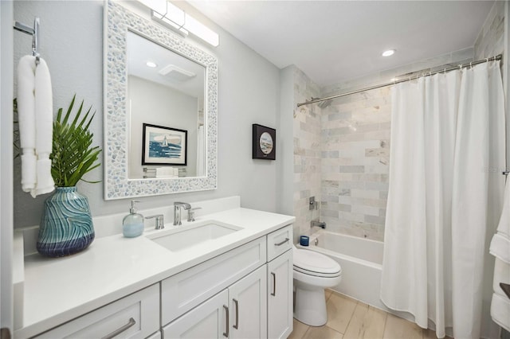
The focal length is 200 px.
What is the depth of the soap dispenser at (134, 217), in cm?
100.4
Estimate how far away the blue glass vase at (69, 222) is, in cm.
75.4
